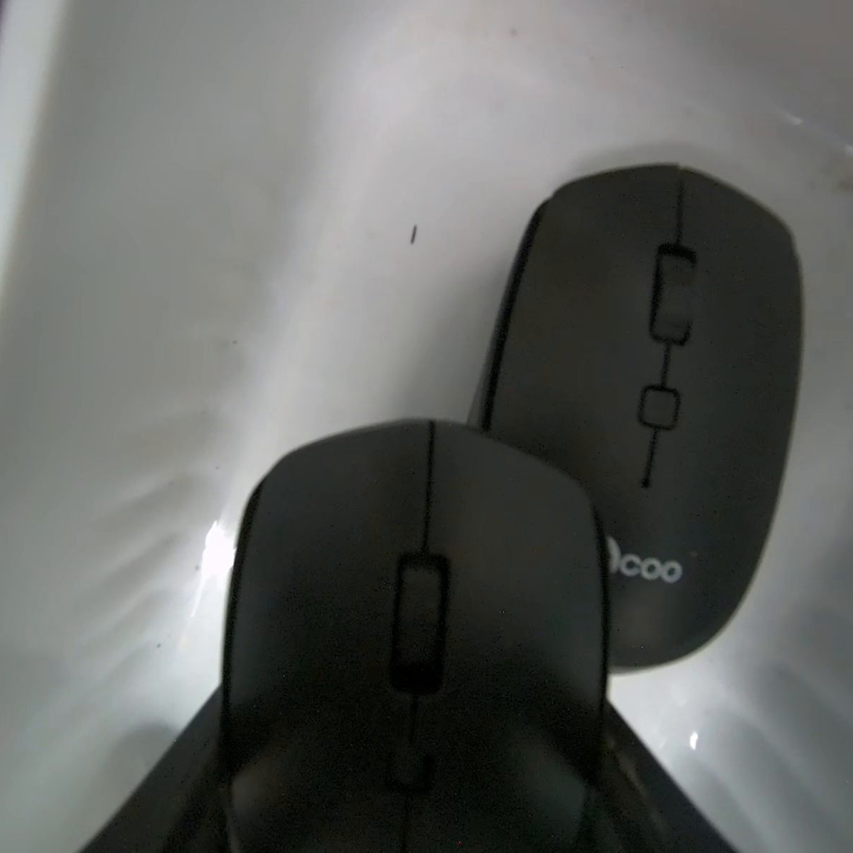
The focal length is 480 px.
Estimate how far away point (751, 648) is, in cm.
11.4
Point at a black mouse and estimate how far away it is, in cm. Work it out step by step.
Position in the image: (637, 383)
Opposite edges: (485, 372), (786, 455)
Size in the image = sqrt((786 - 485)^2 + (455 - 372)^2) = 312 px
True size: about 6.0 cm
Depth = focal length * true size / size in the image = 480 * 6.0 / 312 = 9.2 cm
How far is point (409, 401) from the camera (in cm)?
11.7
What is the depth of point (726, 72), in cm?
9.2
